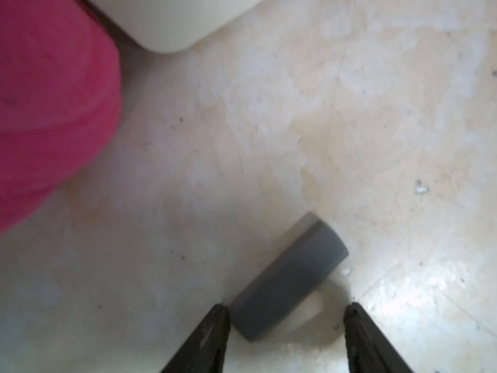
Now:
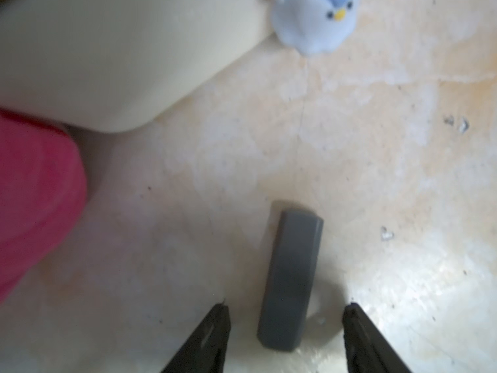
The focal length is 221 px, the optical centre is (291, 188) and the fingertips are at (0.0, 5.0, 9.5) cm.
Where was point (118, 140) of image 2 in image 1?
[154, 68]
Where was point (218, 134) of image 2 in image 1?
[255, 69]
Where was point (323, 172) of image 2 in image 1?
[360, 117]
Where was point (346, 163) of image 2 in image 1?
[385, 109]
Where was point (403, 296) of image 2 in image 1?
[433, 254]
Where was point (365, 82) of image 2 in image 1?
[413, 25]
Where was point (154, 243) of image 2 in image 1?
[182, 177]
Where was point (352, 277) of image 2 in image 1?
[381, 229]
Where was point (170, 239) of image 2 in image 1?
[198, 174]
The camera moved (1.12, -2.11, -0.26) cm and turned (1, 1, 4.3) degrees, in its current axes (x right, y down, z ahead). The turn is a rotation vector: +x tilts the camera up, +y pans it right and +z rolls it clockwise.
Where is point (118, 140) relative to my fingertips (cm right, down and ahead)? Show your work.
In image 1: (154, 68)
Lens distortion: small
Corrected for the turn = (154, 68) rotated by (-1, -1, -4.3) degrees = (141, 82)
Parallax in y = 82 − 140 = -58 px
Pixels from centre = 82 − 188 = -106 px
Depth = (focal length × move down − pixels from centre × move ahead) ÷ parallax = (221 × (-2.11) − (-106) × (-0.26)) ÷ (-58) = (-466.31 − 27.56) ÷ (-58) = -493.87 ÷ (-58) = 8.5 cm
Right of the camera ≈ -6.6 cm
Down from the camera ≈ -1.7 cm
Offset = (right, down, depth) − fingertips = (-6.6, -1.7, 8.5) − (0.0, 5.0, 9.5) = (-6.6, -6.7, -1.0) cm
Would the fingertips close on that exact spot? no
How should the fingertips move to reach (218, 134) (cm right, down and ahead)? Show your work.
In image 1: (255, 69)
Lens distortion: small
Corrected for the turn = (255, 69) rotated by (-1, -1, -4.3) degrees = (243, 77)
Parallax in y = 77 − 134 = -57 px
Pixels from centre = 77 − 188 = -111 px
Depth = (focal length × move down − pixels from centre × move ahead) ÷ parallax = (221 × (-2.11) − (-111) × (-0.26)) ÷ (-57) = (-466.31 − 28.86) ÷ (-57) = -495.17 ÷ (-57) = 8.7 cm
Right of the camera = (x − centre x) × depth ÷ focal length = (218 − 291) × 8.7 ÷ 221 = -2.9 cm
Down from the camera = (y − centre y) × depth ÷ focal length = (134 − 188) × 8.7 ÷ 221 = -2.1 cm
Offset = (right, down, depth) − fingertips = (-2.9, -2.1, 8.7) − (0.0, 5.0, 9.5) = (-2.9, -7.1, -0.8) cm
Would the fingertips close on that exact spot? no
